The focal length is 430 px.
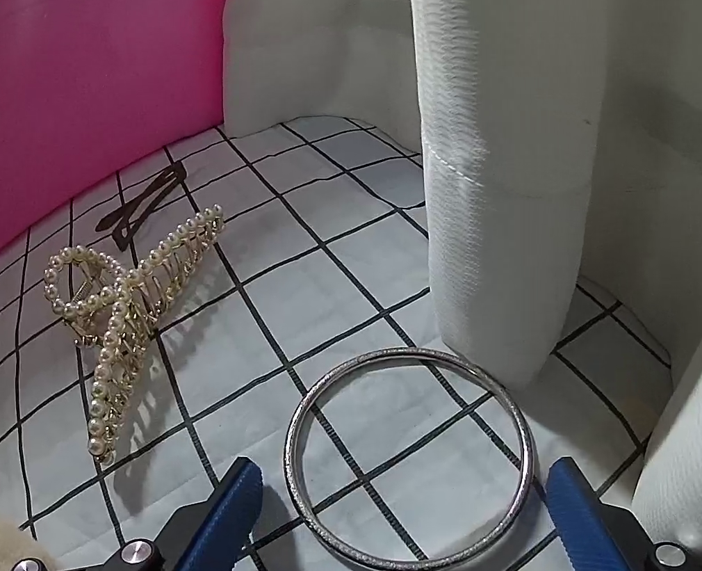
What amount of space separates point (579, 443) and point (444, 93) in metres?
0.104

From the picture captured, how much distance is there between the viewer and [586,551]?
68mm

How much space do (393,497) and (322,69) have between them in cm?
25.1

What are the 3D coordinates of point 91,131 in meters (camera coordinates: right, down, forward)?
(-0.171, -0.108, 0.231)

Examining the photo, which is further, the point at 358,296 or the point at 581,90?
the point at 358,296

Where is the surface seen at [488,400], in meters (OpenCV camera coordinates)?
(0.042, 0.035, 0.124)

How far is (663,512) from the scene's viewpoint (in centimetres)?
6.6

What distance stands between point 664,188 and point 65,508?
0.233m

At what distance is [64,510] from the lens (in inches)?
4.27

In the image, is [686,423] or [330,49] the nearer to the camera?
[686,423]

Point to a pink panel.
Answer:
(35, 118)

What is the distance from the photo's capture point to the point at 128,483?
115mm

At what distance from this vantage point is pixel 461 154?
8.9 centimetres

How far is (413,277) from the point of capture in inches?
6.44

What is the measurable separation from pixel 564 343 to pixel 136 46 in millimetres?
282

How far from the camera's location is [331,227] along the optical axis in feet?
0.624

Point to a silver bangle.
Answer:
(411, 455)

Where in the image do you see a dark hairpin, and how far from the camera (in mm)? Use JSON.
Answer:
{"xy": [143, 202], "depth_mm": 231}

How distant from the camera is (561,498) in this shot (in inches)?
3.44

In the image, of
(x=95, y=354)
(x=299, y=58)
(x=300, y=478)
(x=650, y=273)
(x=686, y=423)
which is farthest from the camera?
(x=299, y=58)
